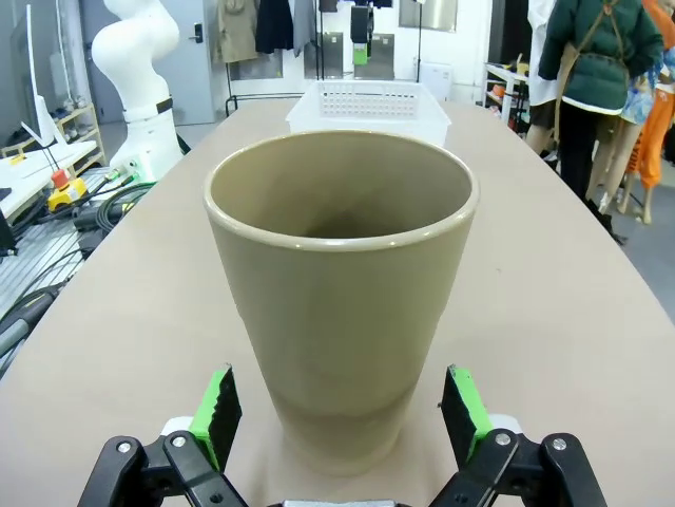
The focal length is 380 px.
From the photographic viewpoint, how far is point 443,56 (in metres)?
3.257

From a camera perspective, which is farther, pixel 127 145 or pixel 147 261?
pixel 127 145

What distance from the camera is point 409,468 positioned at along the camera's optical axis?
7.54 inches

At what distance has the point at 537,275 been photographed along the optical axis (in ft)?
1.063

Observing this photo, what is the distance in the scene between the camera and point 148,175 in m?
0.752

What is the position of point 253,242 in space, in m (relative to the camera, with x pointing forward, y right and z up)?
(0.086, -0.020, 0.006)

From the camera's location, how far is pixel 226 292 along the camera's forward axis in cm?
31.0

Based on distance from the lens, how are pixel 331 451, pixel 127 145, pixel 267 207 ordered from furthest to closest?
pixel 127 145 > pixel 331 451 > pixel 267 207

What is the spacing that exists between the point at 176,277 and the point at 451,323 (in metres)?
0.239

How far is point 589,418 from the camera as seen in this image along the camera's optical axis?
0.205 metres

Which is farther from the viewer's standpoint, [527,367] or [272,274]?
[527,367]

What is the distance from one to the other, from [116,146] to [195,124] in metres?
0.846

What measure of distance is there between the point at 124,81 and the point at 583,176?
74.49 inches

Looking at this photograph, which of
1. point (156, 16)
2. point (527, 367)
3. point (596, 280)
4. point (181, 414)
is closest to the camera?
point (181, 414)

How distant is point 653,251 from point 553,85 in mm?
1227

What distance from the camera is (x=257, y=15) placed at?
10.289ft

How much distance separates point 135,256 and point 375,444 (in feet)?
1.007

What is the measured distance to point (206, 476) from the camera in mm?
76

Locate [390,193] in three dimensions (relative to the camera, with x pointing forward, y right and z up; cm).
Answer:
(15.2, 2.0, 3.0)

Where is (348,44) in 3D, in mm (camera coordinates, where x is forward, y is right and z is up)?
(3303, 82, 2158)

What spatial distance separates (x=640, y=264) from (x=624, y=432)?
2.172 m

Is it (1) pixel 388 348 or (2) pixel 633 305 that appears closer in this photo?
(1) pixel 388 348

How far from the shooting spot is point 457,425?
0.114 m
